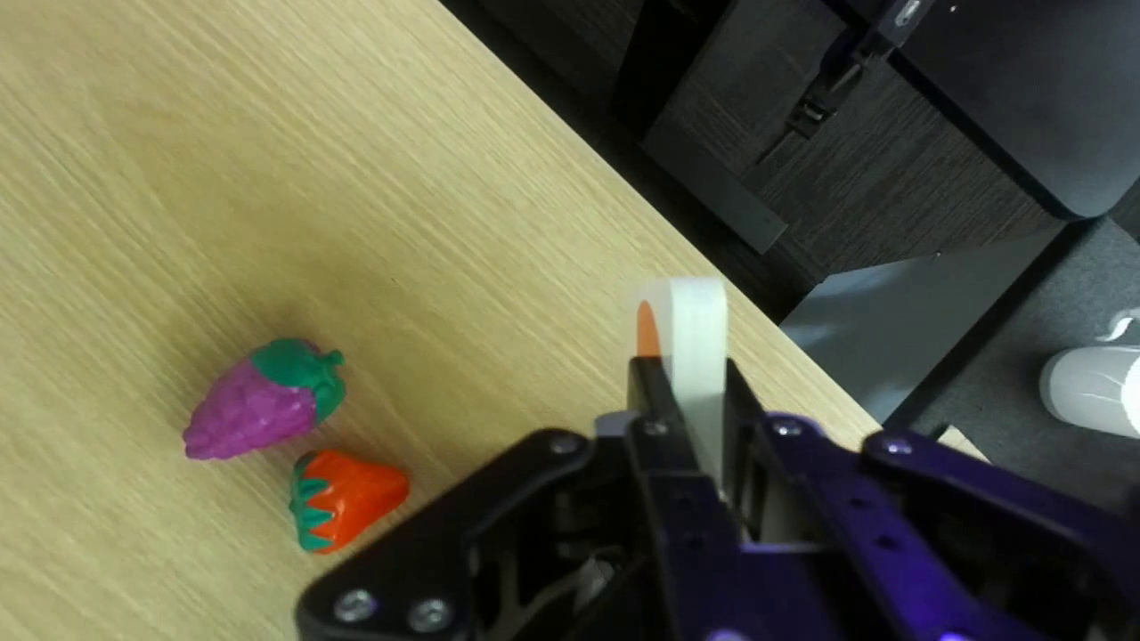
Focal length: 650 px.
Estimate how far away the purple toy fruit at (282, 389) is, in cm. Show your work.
True size ≈ 6.3 cm
Edges: (191, 421), (335, 371)
Apparent size = √((335 − 191)² + (421 − 371)²) = 152 px
Depth = focal length × true size ÷ apparent size = 650 × 6.3 ÷ 152 = 26.9 cm
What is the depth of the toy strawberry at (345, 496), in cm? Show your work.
True size ≈ 3.9 cm
Edges: (330, 551), (357, 459)
Apparent size = √((357 − 330)² + (551 − 459)²) = 96 px
Depth = focal length × true size ÷ apparent size = 650 × 3.9 ÷ 96 = 26.4 cm
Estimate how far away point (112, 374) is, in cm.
30.9
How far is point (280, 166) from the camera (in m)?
0.32
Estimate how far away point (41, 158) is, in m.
0.31
